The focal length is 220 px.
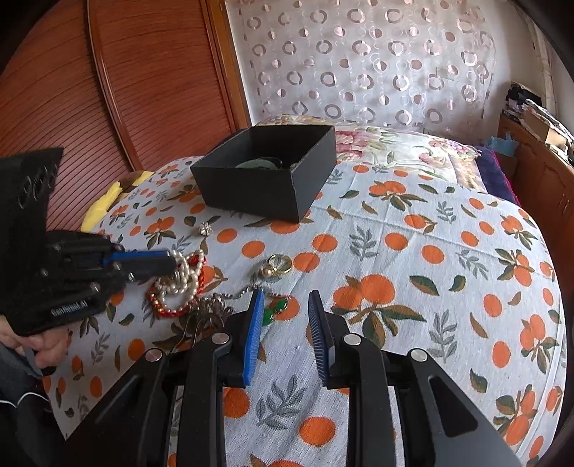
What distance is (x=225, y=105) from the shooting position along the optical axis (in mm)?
1129

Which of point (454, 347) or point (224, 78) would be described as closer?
point (454, 347)

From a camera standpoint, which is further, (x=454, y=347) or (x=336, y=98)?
(x=336, y=98)

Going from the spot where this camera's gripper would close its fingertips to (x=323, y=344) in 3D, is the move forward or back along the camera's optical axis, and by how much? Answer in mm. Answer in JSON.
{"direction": "back", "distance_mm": 50}

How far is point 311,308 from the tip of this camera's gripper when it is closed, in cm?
2.6

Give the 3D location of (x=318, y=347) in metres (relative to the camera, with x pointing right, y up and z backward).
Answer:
(0.014, -0.043, -0.083)

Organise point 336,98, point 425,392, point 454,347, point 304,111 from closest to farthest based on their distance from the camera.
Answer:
point 425,392, point 454,347, point 336,98, point 304,111

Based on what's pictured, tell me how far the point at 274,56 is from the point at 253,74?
0.312 metres

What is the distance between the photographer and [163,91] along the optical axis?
0.739 meters

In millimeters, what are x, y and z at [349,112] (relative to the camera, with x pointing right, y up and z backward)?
(586, 1184, -1709)

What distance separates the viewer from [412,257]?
0.159 metres

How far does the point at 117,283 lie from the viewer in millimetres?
111

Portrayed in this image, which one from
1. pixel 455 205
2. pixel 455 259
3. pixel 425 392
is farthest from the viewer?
pixel 455 205

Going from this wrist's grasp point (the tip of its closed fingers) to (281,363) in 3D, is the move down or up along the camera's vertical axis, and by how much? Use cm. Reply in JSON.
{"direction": "down", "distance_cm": 3.8}

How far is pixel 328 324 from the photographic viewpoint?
91mm

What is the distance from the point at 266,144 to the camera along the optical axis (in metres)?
0.294

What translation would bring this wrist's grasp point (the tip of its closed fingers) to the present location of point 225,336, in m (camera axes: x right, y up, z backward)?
(-0.024, 0.000, 0.052)

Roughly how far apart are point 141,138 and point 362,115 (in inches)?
69.55

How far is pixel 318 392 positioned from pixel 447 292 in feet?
0.379

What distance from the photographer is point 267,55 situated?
5.051ft

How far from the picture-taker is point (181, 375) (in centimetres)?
6.3

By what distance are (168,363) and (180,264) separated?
12.0 cm

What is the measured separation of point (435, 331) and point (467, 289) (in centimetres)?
4.9

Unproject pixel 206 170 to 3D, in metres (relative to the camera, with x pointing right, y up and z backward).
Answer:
(-0.082, 0.075, -0.210)

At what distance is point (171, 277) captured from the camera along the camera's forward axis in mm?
171

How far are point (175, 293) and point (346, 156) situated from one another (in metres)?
0.885

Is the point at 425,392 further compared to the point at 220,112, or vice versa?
the point at 220,112
